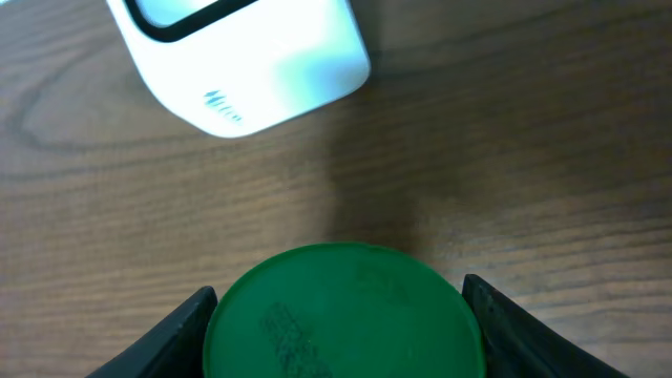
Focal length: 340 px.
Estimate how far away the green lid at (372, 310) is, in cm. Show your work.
Real size ≈ 5.6 cm
Edges: (215, 310), (470, 310)
Size in the image = 470 - 215 = 255 px
Distance from the camera = focal length * real size / size in the image = 340 * 5.6 / 255 = 7.5 cm
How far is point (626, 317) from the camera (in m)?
0.139
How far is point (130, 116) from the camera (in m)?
0.215
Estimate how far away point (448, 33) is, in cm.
16.6
